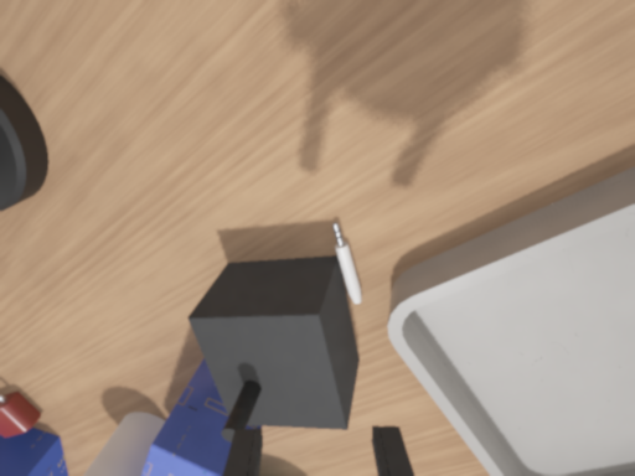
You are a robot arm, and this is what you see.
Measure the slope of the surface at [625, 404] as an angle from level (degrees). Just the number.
0
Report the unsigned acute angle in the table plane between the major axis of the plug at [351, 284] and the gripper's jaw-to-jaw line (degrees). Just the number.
75
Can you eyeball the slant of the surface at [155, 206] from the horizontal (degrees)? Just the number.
0
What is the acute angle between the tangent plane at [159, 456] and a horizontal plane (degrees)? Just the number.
1
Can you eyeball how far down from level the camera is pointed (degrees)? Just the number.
59
